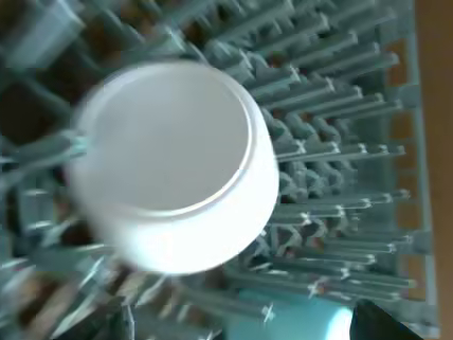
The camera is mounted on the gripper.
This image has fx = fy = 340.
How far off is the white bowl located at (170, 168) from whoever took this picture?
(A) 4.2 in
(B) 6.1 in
B

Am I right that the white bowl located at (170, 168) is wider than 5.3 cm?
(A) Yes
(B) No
A

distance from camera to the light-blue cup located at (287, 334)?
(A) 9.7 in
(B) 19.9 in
A

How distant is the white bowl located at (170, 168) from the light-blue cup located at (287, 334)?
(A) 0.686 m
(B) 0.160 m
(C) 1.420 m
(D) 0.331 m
B

